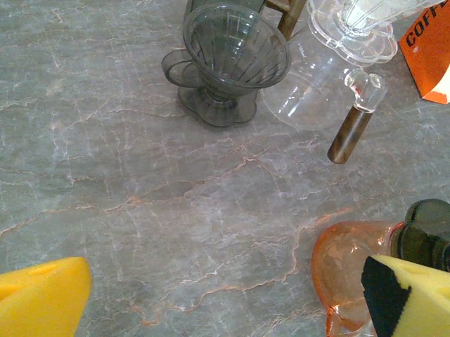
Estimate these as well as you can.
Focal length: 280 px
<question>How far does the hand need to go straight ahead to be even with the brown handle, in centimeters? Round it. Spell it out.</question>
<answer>Nineteen centimetres.</answer>
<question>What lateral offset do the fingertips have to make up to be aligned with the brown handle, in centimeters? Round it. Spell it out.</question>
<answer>Twelve centimetres to the right.</answer>
